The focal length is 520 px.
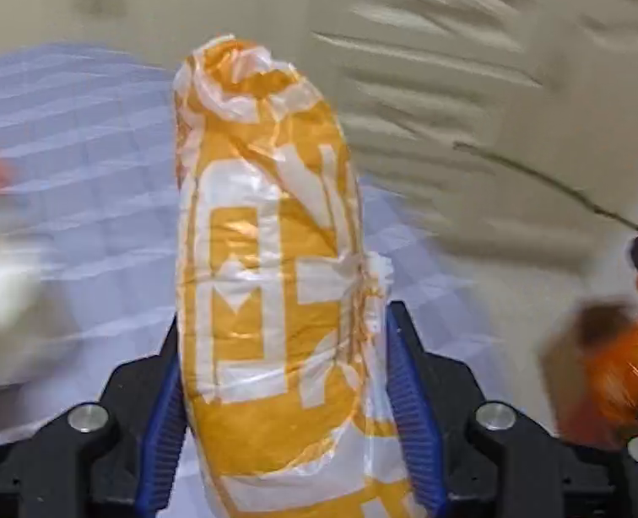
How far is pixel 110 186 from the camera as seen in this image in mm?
290

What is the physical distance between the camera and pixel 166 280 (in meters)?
0.256

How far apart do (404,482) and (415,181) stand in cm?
102.0

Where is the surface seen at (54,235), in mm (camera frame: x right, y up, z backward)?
(-145, 9, -260)

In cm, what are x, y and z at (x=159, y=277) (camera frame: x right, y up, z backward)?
(-8.0, -1.0, -25.7)

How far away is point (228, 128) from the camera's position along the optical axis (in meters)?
0.098

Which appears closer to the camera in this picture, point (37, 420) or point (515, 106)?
point (37, 420)

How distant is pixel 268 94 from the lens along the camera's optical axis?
0.097 meters

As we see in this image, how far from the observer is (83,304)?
0.238m

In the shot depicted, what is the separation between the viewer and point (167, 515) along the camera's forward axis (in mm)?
183

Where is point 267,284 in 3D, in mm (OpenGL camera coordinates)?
(-9, -5, -96)

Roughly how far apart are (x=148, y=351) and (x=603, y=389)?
3.175 ft

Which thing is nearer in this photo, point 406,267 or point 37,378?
point 37,378

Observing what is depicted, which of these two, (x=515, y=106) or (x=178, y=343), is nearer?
(x=178, y=343)

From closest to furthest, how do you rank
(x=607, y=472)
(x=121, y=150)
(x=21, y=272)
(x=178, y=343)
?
(x=607, y=472)
(x=178, y=343)
(x=21, y=272)
(x=121, y=150)

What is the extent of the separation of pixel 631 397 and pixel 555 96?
1.990 feet

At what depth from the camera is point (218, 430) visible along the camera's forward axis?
9.3 cm

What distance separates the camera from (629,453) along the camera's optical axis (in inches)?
2.74

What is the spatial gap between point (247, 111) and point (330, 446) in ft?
0.214

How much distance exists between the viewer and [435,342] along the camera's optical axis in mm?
256

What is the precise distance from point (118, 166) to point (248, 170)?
0.234 meters

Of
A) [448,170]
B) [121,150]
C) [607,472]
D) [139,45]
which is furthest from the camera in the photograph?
[448,170]

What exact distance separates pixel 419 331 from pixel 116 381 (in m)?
0.190
